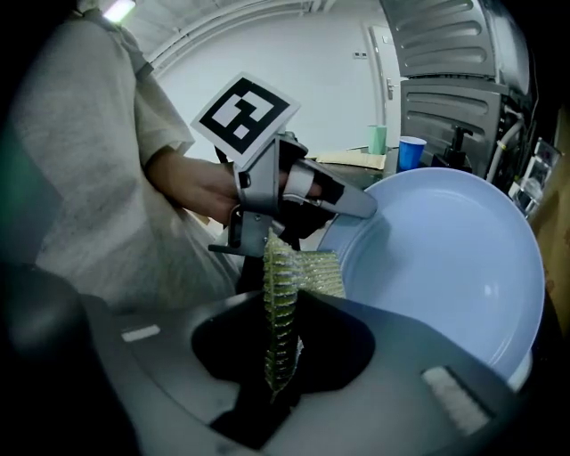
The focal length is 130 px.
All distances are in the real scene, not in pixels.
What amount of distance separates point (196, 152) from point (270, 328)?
2.449m

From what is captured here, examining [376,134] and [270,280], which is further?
[376,134]

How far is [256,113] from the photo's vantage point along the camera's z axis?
0.252ft

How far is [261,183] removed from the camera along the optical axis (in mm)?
90

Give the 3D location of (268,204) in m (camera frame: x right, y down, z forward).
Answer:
(-0.015, -0.014, 0.098)

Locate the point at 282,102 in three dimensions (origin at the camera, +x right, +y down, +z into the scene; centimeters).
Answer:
(-0.4, -8.5, 7.6)

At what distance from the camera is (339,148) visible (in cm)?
184.5

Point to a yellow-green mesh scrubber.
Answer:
[280, 302]

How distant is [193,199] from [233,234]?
2.21 inches

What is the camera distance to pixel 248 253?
12.8 centimetres

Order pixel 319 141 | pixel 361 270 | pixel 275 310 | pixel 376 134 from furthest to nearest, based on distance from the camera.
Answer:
pixel 319 141
pixel 376 134
pixel 361 270
pixel 275 310

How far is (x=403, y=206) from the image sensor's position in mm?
129

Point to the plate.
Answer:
[444,266]

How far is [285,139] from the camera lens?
8.2 centimetres

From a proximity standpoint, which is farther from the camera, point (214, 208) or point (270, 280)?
point (214, 208)

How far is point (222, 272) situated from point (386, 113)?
2.686m

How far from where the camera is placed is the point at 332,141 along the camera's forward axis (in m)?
1.775

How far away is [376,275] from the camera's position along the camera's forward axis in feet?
0.458

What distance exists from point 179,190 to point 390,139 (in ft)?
9.053
